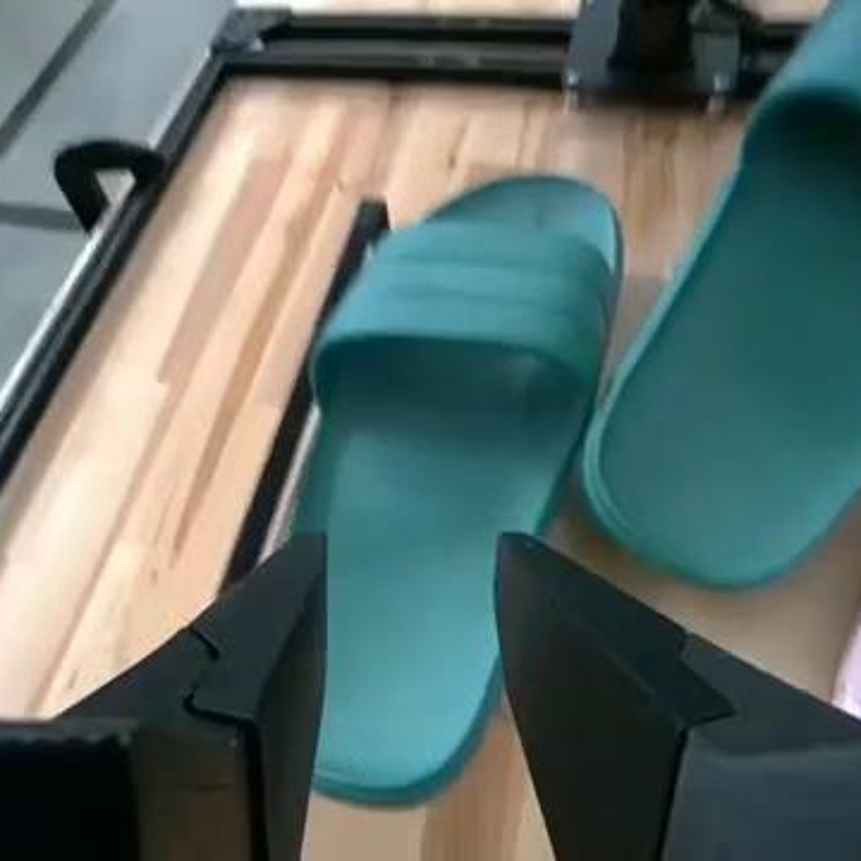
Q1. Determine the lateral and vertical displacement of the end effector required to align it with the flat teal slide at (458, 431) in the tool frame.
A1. 2.6 cm to the right / 3.7 cm down

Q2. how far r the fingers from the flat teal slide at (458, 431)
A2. 16.9 cm

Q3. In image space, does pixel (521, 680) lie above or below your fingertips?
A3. below

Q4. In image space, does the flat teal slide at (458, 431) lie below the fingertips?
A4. no

